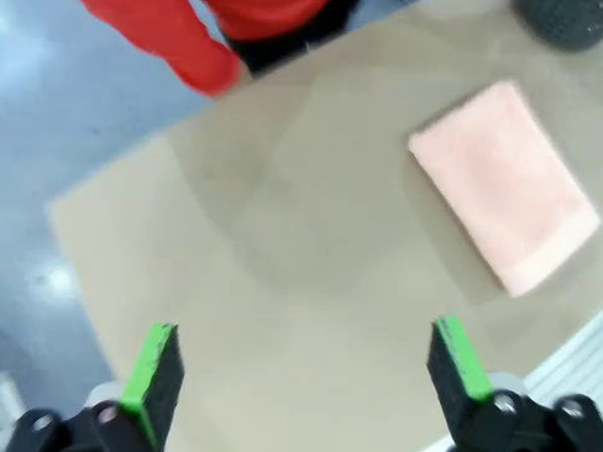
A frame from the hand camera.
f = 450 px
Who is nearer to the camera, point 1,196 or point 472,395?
point 472,395
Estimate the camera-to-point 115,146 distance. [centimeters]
163.3 cm
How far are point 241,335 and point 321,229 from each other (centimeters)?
18.5 cm
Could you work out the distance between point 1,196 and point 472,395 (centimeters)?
201.7 cm
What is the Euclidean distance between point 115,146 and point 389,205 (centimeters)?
134.5 cm
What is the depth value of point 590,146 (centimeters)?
64.0 cm
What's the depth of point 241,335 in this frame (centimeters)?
59.9 cm
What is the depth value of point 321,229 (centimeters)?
62.8 cm
